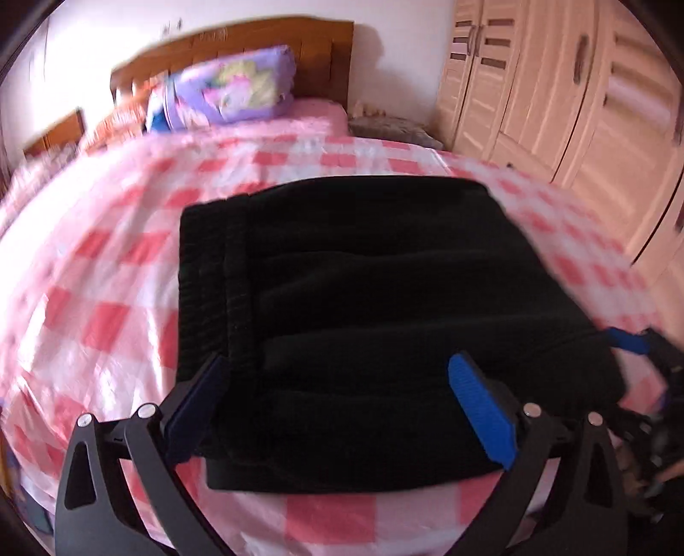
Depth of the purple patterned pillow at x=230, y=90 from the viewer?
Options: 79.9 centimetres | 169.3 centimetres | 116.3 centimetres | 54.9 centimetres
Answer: 79.9 centimetres
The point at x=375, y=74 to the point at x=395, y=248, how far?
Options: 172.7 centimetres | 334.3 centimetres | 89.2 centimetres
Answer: 172.7 centimetres
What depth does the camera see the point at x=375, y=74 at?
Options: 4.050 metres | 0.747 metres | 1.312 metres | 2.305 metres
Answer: 1.312 metres
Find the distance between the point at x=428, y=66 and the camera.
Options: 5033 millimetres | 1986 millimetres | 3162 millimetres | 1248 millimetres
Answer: 1248 millimetres
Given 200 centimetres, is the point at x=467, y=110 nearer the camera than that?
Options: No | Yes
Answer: Yes
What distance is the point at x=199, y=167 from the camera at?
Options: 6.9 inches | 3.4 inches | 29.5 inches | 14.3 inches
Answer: 14.3 inches
